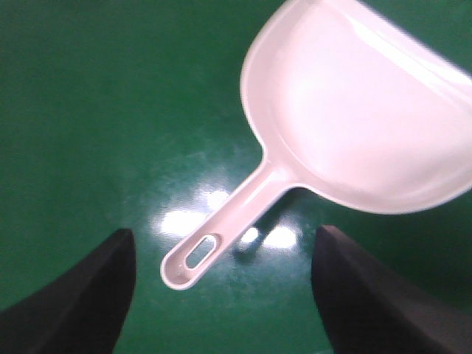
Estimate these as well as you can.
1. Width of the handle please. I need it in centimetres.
2.8 cm.
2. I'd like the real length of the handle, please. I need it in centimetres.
12.4 cm.
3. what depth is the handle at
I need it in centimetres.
28.5 cm.
